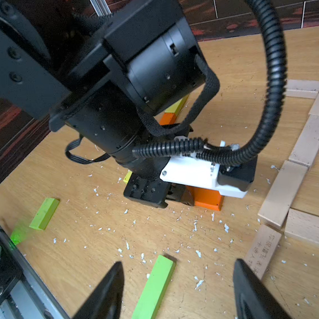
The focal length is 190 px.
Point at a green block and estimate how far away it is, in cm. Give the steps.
Location: (155, 290)
Edge pixels: (144, 287), (163, 295)
Size in the image = sqrt((163 - 144)^2 + (295 - 287)^2) = 21 px
True size ≈ 2.7 cm
Depth = focal length * true size / size in the image = 190 * 2.7 / 21 = 24.4 cm
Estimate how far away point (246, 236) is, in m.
0.249
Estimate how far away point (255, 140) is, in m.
0.099
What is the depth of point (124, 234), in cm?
31.4
